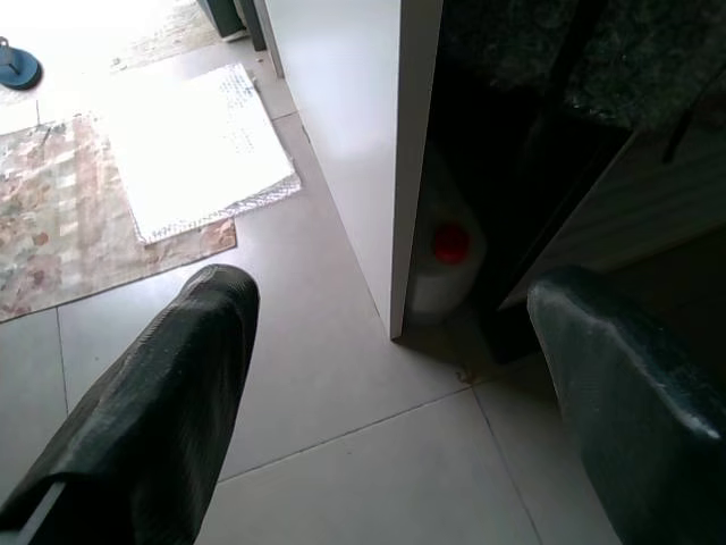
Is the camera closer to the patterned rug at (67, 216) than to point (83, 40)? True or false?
True.

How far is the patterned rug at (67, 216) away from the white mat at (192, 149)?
~25.3cm.

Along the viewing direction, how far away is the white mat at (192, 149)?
~85.8cm.

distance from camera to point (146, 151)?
~86.3cm.

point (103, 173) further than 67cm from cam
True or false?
True.

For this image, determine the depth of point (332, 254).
~77.1cm.

